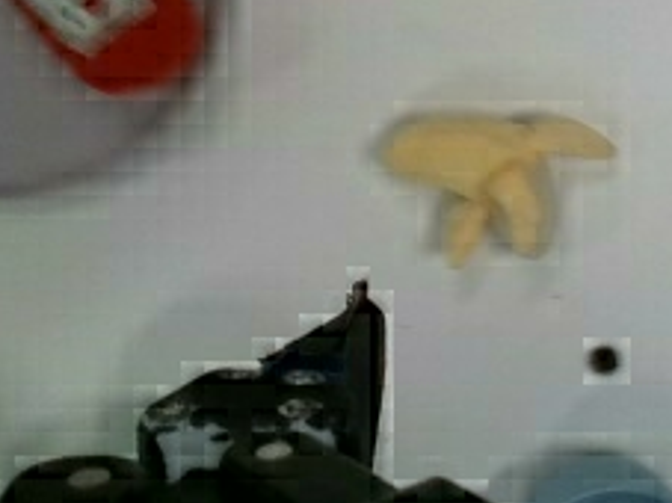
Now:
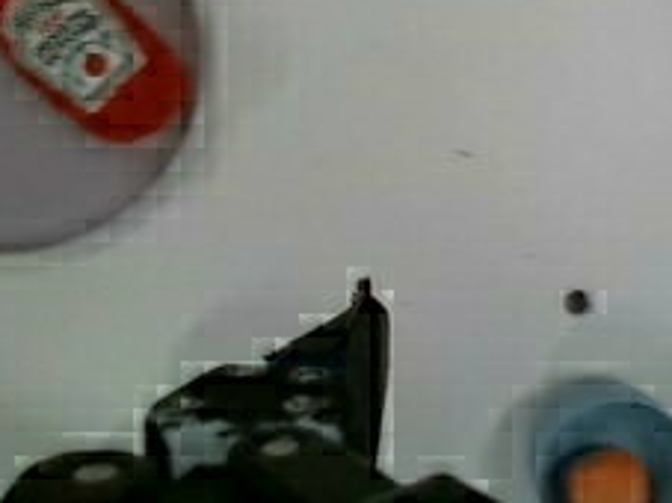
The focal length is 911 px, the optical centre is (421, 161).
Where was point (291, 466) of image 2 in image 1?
on the gripper
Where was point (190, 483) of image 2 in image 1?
on the gripper
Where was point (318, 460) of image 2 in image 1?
on the gripper
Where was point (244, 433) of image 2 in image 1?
on the gripper
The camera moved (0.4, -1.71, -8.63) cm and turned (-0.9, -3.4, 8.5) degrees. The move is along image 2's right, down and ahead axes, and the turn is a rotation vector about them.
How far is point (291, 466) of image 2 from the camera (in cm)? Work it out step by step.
Match in image 1: it moves with the camera, so can't triangulate
Depth ≈ 9.7 cm
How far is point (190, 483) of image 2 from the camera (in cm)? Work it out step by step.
Match in image 1: it moves with the camera, so can't triangulate
Depth ≈ 10.3 cm
